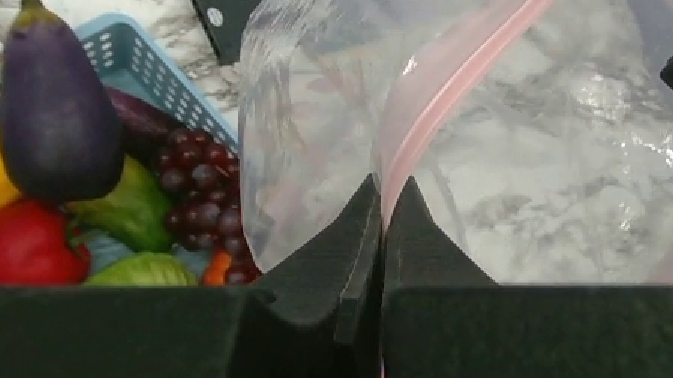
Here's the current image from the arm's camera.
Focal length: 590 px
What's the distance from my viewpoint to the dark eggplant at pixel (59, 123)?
38.8 cm
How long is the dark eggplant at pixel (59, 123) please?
13.4 cm
